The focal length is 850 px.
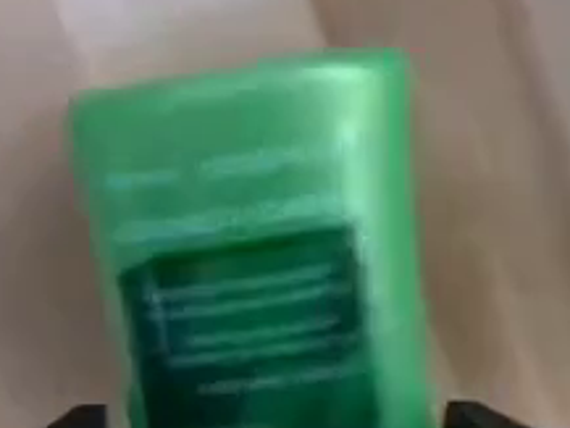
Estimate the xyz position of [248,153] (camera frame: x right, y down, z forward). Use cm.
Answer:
(-0.4, -0.6, 8.5)

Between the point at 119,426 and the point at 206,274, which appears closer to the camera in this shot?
the point at 206,274

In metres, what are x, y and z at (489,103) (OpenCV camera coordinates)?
(0.027, -0.014, 0.118)

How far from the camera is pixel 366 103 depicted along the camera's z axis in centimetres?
8.7

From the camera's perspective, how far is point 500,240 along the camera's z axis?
12.0 cm

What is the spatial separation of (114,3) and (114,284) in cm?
4.3

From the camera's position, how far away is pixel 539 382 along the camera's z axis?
123 millimetres

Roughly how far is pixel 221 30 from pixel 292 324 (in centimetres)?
4.6

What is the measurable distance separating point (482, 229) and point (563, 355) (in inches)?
0.86

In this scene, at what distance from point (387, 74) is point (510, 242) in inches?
1.61

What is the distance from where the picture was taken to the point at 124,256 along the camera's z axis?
0.088 metres

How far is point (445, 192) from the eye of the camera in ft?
0.391

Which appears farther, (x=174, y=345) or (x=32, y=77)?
(x=32, y=77)

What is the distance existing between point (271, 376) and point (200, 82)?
0.030 metres

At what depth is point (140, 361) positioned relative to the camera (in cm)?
8.8

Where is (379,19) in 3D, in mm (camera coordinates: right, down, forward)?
(12, -25, 116)

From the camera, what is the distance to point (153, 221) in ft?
0.281

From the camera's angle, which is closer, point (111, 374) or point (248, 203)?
point (248, 203)

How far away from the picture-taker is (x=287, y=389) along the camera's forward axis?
0.087m

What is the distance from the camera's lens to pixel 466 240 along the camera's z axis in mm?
120
